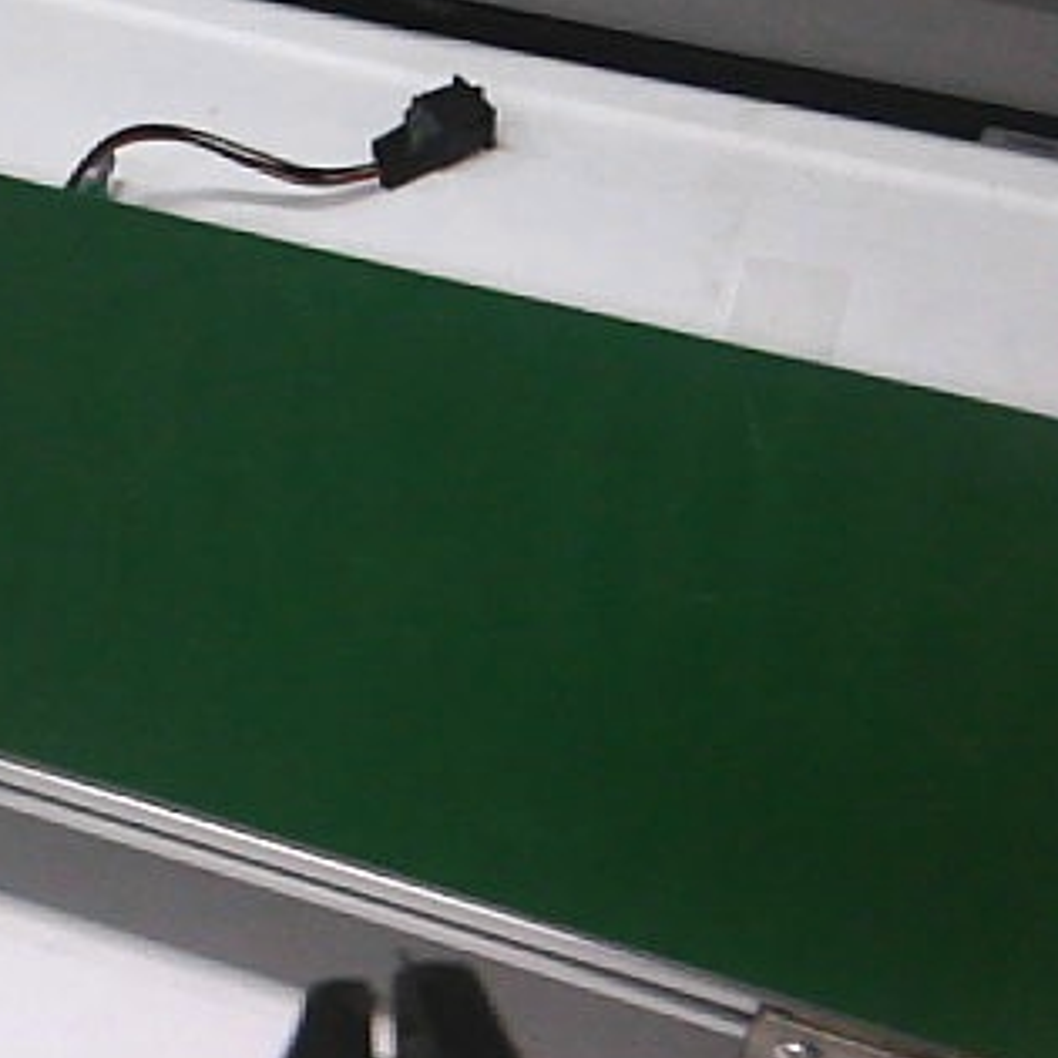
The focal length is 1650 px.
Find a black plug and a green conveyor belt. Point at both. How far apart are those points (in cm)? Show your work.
Black plug: pixel (445, 129), depth: about 50.2 cm
Green conveyor belt: pixel (999, 733), depth: about 31.7 cm
Difference in the image plane: about 20.0 cm
Depth difference = 50.2 - 31.7 = 18.5 cm
Straight-line distance = sqrt(difference in the image plane^2 + depth difference^2) = sqrt(20.0^2 + 18.5^2) = 27.2 cm
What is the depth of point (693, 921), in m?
0.298
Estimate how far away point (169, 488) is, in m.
0.355
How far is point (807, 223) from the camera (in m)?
0.489
